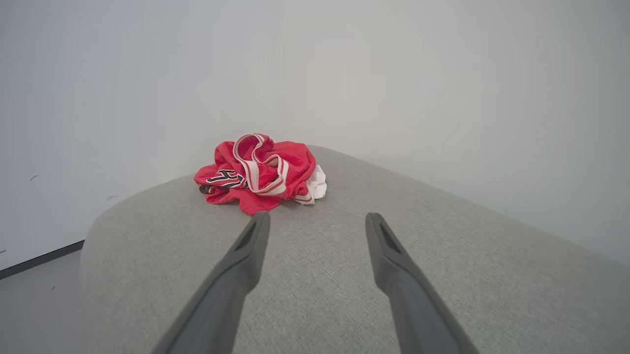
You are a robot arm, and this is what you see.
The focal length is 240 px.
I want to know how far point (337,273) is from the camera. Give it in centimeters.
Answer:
approximately 24.9 cm
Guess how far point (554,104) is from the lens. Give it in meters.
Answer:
approximately 0.394 m
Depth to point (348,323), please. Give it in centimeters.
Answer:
approximately 20.4 cm
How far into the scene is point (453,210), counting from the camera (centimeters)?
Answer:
approximately 35.1 cm
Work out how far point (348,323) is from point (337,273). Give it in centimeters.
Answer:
approximately 5.2 cm
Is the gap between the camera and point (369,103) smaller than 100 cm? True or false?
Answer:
true
